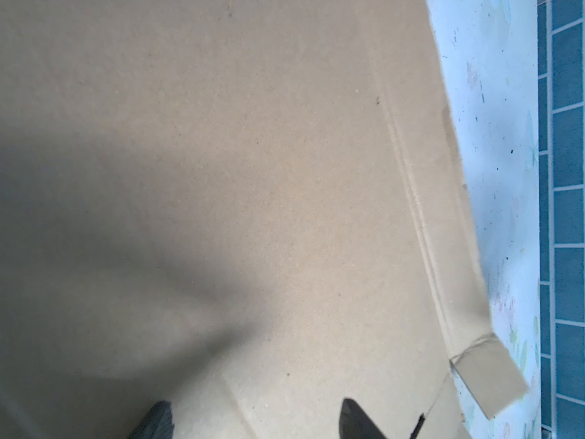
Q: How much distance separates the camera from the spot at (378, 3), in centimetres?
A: Approximately 19.7 centimetres
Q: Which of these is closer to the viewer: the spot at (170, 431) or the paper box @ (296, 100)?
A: The spot at (170, 431)
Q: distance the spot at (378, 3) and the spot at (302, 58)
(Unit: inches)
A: Approximately 3.3 inches
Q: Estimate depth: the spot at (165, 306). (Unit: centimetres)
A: Approximately 9.1 centimetres
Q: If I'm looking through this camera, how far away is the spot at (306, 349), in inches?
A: Approximately 5.3 inches
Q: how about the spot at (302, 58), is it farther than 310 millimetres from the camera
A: No
